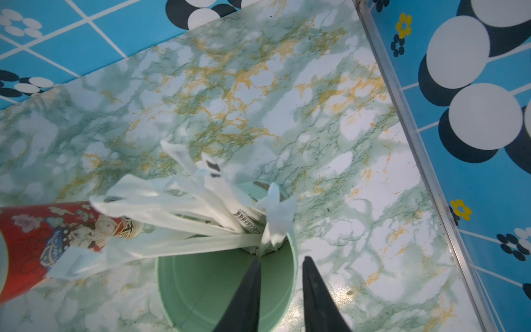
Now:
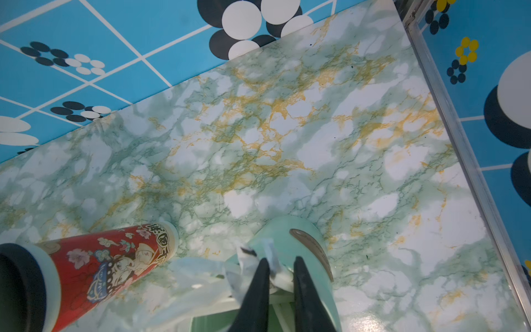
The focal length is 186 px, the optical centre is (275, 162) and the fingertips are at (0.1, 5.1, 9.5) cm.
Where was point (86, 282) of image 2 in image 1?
[38, 247]
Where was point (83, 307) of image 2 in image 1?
[36, 273]
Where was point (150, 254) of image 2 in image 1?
[112, 226]
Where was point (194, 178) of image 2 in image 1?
[158, 151]
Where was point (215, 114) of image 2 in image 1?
[176, 85]
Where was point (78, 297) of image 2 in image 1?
[29, 261]
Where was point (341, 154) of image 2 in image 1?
[302, 119]
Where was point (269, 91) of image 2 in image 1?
[232, 61]
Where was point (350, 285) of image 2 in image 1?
[314, 236]
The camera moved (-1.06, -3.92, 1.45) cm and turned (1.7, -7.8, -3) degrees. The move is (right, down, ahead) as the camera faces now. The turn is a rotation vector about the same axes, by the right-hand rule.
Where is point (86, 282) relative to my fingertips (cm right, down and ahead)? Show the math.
Same point in image 1: (38, 247)
Lens distortion: small
With the camera's turn undone = (38, 247) rotated by (-1.7, 7.8, 3) degrees = (89, 231)
Shift in y = 231 - 282 = -51 px
Pixels from centre = 231 - 162 = 69 px
Depth = (focal length * move down - pixels from centre * move ahead) / shift = (186 * (-3.92) - 69 * 1.45) / (-51) = (-729.12 - 100.05) / (-51) = -829.17 / (-51) = 16.3 cm
Right of the camera: about -16.7 cm
Down from the camera: about 9.8 cm
From the fingertips = (right, down, depth) - fingertips = (-16.7, 9.8, 16.3) - (0.1, 5.1, 9.5) = (-16.8, 4.7, 6.8) cm
Between the fingers? no
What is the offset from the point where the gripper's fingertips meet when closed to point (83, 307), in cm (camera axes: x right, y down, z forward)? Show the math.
Same point in image 1: (36, 273)
Lens distortion: small
With the camera's turn undone = (36, 273) rotated by (-1.7, 7.8, 3) degrees = (86, 253)
Shift in y = 253 - 307 = -54 px
Pixels from centre = 253 - 162 = 91 px
Depth = (focal length * move down - pixels from centre * move ahead) / shift = (186 * (-3.92) - 91 * 1.45) / (-54) = (-729.12 - 131.95) / (-54) = -861.07 / (-54) = 15.9 cm
Right of the camera: about -16.5 cm
Down from the camera: about 11.6 cm
From the fingertips = (right, down, depth) - fingertips = (-16.5, 11.6, 15.9) - (0.1, 5.1, 9.5) = (-16.6, 6.5, 6.4) cm
Between the fingers? no
